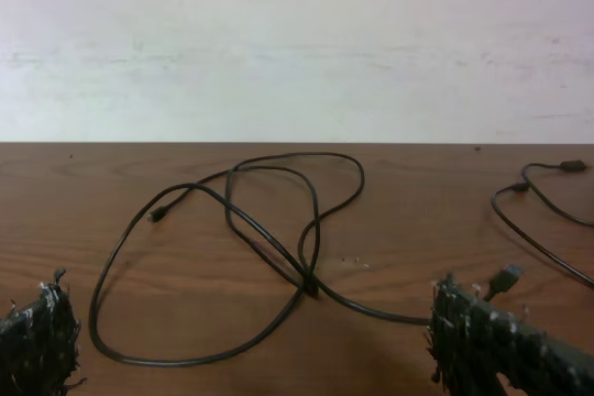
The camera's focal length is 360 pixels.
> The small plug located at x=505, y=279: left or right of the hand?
right
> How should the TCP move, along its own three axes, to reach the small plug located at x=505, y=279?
0.225 m to the right, then 0.123 m down, then 0.180 m forward
